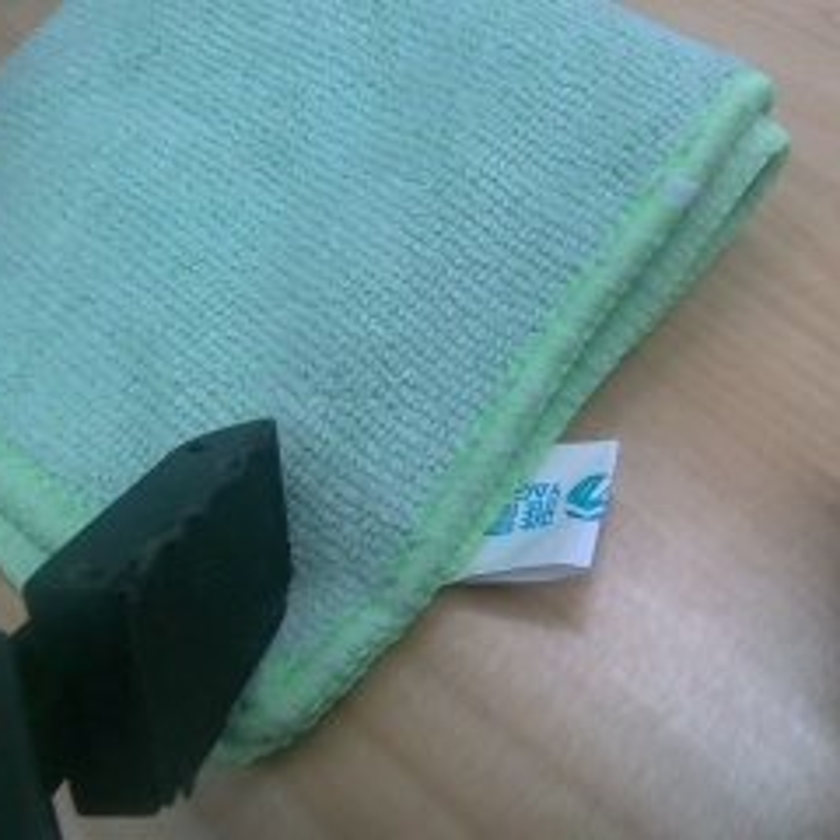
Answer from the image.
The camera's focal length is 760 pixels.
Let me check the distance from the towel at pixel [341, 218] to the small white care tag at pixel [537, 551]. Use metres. 0.051
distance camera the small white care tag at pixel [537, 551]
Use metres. 0.100
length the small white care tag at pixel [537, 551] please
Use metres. 0.023
